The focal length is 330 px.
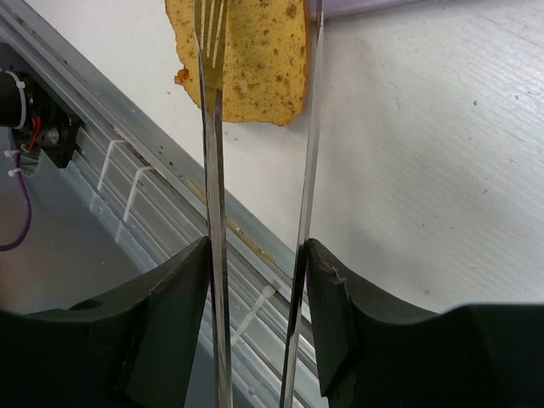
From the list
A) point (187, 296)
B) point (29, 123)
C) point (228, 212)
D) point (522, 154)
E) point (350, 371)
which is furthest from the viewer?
point (29, 123)

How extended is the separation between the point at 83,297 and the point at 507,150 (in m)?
0.458

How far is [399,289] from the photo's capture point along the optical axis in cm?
19.6

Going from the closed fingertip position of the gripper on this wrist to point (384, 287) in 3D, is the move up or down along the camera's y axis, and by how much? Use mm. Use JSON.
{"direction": "down", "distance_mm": 31}

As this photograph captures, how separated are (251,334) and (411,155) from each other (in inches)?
7.25

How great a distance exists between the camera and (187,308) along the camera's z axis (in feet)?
0.349

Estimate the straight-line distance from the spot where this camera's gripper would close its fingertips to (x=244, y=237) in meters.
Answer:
0.112

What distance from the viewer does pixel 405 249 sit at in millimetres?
190

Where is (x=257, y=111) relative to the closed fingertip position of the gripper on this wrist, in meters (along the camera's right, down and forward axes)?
(-0.003, -0.074, 0.049)

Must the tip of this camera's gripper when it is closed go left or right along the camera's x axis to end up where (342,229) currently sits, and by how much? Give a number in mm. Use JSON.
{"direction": "right", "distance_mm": 50}

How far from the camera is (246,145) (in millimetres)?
242

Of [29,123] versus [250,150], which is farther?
[29,123]

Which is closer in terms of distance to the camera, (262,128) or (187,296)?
(187,296)

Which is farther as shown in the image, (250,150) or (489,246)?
(250,150)

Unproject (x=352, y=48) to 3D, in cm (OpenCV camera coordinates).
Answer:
(4.6, -9.2, 19.0)

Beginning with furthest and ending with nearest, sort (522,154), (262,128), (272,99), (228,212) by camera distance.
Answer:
(228,212), (262,128), (272,99), (522,154)

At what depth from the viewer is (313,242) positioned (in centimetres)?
13.6

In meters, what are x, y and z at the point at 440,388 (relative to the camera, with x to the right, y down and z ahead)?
(0.020, 0.021, 0.038)

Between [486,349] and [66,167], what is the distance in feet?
1.477

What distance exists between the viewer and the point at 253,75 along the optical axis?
0.187 m

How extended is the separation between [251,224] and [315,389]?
0.428 ft

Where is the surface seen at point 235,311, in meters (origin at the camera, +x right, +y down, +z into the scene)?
(-0.030, 0.085, 0.277)

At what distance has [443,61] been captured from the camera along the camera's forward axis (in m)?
0.166

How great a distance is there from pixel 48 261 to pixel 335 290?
497 mm

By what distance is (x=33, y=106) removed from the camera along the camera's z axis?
15.29 inches

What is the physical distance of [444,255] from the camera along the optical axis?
0.179 metres

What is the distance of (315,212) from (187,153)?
0.420 feet
